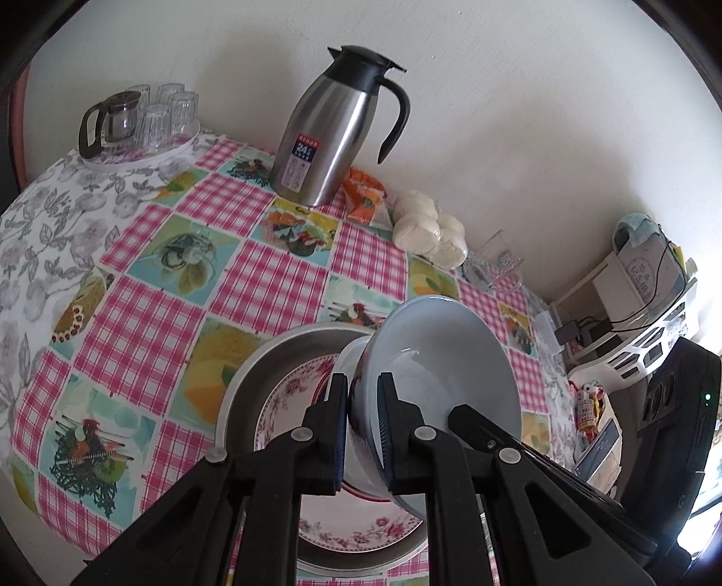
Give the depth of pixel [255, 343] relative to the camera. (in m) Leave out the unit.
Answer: 0.279
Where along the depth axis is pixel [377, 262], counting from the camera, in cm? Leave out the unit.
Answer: 43.2
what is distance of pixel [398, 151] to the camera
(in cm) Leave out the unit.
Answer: 50.1
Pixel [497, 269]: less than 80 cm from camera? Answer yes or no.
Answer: Yes.
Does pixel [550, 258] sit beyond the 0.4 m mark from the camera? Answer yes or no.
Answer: Yes.
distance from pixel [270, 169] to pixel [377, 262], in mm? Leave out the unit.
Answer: 274
